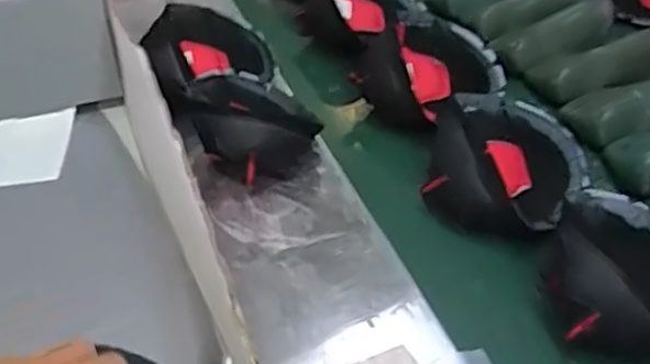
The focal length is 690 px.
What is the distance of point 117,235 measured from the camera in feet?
2.24

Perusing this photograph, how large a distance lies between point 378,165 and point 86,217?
0.33 m

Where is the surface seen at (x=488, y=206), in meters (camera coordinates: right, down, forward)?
(0.171, 0.025, 0.718)

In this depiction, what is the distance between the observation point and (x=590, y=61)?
871mm

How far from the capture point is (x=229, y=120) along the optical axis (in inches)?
27.55

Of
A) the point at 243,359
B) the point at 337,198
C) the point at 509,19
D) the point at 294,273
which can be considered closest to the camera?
the point at 243,359

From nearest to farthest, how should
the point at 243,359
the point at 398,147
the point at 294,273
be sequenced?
the point at 243,359, the point at 294,273, the point at 398,147

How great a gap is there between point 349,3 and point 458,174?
38.6 cm

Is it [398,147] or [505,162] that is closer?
[505,162]

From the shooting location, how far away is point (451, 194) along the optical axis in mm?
739

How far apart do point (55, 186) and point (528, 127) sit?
52.4 cm

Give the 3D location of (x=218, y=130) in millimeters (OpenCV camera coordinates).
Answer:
(-109, -53, 702)

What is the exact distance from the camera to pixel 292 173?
0.75m

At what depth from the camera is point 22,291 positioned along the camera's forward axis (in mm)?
644

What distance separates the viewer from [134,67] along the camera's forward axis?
2.410ft

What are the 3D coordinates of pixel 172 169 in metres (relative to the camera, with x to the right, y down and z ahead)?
(-0.136, -0.011, 0.615)

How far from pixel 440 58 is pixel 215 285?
48.5cm

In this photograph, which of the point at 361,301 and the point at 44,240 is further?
the point at 44,240

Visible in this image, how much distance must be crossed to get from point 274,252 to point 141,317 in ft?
0.45

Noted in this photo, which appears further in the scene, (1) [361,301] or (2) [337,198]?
(2) [337,198]

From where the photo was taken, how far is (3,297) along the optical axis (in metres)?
0.64

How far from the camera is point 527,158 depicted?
0.78m

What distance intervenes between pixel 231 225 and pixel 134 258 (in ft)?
0.32
